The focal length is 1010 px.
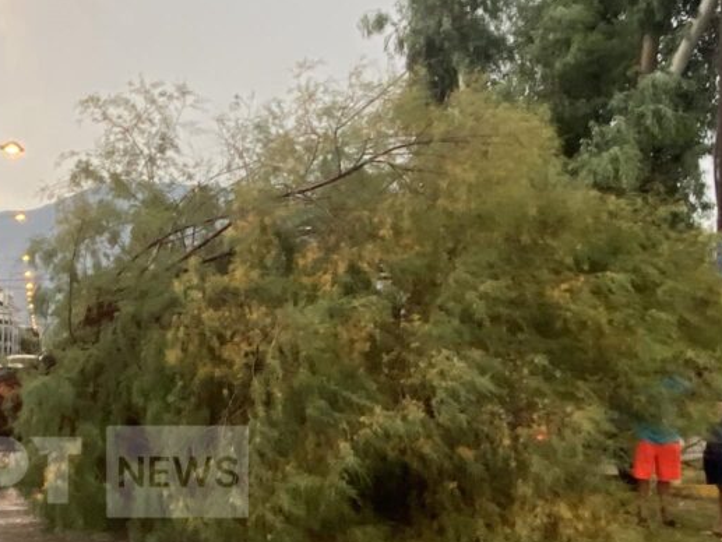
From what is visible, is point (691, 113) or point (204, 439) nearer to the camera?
point (204, 439)

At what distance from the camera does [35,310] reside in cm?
887

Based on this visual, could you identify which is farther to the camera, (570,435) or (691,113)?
(691,113)

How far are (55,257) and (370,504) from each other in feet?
11.2

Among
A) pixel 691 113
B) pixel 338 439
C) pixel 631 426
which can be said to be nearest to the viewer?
pixel 338 439

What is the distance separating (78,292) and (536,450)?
3.96 metres

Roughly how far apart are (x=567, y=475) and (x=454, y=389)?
1321 mm

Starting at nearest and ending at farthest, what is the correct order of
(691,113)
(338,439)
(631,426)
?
(338,439), (631,426), (691,113)

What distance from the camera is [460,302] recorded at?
25.5 feet

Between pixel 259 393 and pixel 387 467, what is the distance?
1366 mm

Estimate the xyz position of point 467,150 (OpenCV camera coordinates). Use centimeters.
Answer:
(81, -92, 813)

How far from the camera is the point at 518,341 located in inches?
315

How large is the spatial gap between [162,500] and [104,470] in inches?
28.6

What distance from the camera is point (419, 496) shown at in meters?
8.18

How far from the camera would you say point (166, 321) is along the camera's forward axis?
7.96 m

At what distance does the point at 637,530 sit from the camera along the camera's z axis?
334 inches

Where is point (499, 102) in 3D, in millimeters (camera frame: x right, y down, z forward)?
(1144, -1400, 8918)

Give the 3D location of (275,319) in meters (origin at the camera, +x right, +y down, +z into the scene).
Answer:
(-0.62, 0.35, 7.38)

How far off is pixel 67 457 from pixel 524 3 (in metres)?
13.6

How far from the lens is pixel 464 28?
749 inches

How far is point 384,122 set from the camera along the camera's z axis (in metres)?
8.35

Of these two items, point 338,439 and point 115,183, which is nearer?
point 338,439

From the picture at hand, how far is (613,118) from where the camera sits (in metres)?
16.6
